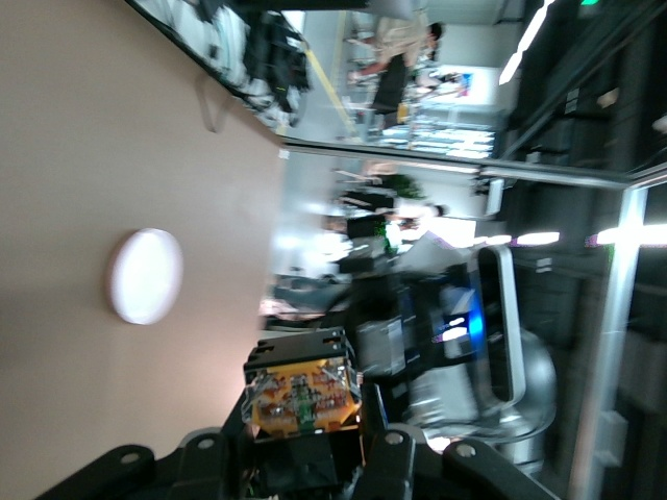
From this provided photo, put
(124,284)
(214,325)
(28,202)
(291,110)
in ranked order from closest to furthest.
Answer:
1. (28,202)
2. (124,284)
3. (214,325)
4. (291,110)

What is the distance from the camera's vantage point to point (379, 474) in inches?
3.71

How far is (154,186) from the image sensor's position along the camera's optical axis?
79.3cm

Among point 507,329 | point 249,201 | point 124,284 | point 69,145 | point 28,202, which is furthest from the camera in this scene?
point 249,201

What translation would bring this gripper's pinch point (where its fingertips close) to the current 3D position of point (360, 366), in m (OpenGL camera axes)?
(0.030, -0.031, -0.174)

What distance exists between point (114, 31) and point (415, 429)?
0.756 metres

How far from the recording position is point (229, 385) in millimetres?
1310

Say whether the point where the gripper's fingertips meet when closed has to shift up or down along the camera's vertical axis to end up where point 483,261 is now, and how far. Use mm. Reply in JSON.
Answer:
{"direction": "up", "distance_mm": 55}

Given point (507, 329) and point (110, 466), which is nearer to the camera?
point (110, 466)

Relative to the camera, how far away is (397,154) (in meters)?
1.367

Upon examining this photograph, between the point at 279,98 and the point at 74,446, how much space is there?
105.8cm

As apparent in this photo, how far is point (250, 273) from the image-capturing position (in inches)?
53.25

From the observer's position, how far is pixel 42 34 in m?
0.523

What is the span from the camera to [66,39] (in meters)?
0.556

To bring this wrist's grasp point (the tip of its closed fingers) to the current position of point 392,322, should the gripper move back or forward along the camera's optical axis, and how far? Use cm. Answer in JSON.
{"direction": "forward", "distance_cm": 19.0}

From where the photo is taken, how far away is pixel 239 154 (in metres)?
1.147

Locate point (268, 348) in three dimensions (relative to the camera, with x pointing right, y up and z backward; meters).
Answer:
(-0.025, -0.034, -0.148)

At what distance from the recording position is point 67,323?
0.625 m

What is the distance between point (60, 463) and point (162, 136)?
0.597 metres

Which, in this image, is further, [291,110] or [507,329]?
[291,110]

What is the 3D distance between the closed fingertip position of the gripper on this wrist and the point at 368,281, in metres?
0.228

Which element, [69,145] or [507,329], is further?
[69,145]

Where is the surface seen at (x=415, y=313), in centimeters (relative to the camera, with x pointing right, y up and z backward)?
(7.0, -5.2, -35.9)

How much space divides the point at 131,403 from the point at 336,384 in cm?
83.9

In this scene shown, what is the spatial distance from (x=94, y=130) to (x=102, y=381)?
436 mm

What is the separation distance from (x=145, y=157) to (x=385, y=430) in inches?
30.37

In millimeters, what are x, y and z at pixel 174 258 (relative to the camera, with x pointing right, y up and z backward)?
(-353, -9, -876)
